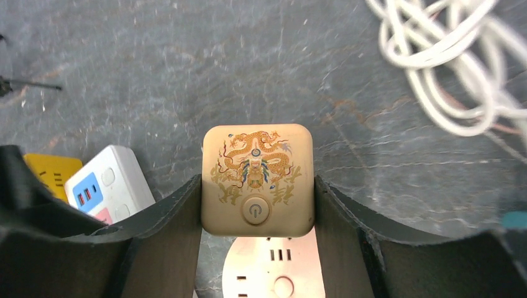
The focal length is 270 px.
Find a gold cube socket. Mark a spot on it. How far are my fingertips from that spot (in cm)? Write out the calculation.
Where the fingertips would meet: pixel (259, 180), depth ≈ 15.0 cm
Gold cube socket: pixel (256, 171), depth ≈ 13.0 cm
Forward = object depth − fingertip depth = 13.0 − 15.0 = -2.0 cm
Right of the fingertips ≈ -0.1 cm
Down from the fingertips ≈ -0.7 cm
Total distance = √(forward² + right² + down²) = √((-2.0)² + (-0.1)² + (-0.7)²) = 2.1 cm
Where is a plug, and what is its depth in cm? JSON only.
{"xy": [53, 169], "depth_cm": 28.6}
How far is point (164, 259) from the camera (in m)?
0.09
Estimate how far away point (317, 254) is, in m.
0.19
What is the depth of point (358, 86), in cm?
22.5
